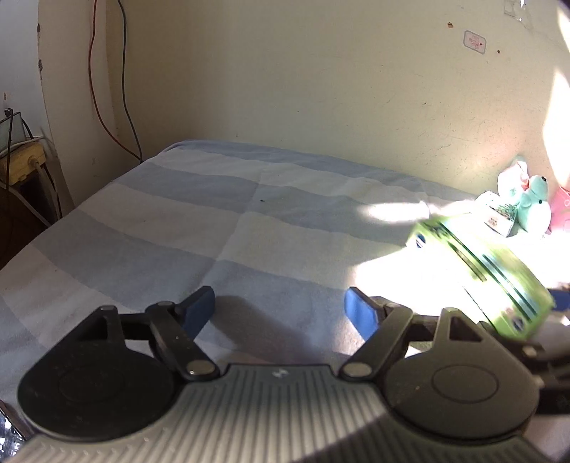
Operator: Report the depth value at the point at (191, 280). Answer in mm. Answer in JSON.
Robot: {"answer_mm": 169}
Operator: Between the point at (327, 60) and the point at (191, 280), how far is it (mm)? Answer in JSON.
Robot: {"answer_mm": 294}
Operator: I need the actual distance from the point at (78, 227) to the point at (128, 107), not the on-screen one. Answer in mm. Answer in JSON.
Robot: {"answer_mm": 276}
